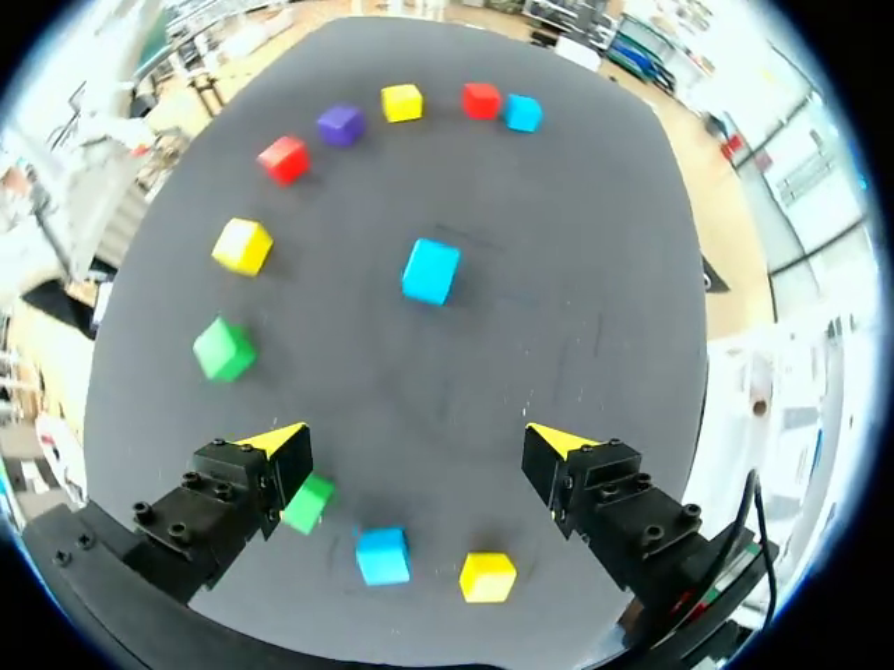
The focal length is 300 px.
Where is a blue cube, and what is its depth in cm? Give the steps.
Position in the image: (430, 272)
Edge pixels: (420, 300), (440, 242)
Apparent size = √((440 - 420)² + (300 - 242)²) = 61 px
Actual size ≈ 4.1 cm
Depth = focal length · actual size / apparent size = 300 · 4.1 / 61 = 20.2 cm
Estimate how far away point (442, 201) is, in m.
0.231
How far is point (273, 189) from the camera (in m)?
0.223
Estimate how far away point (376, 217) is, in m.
0.223
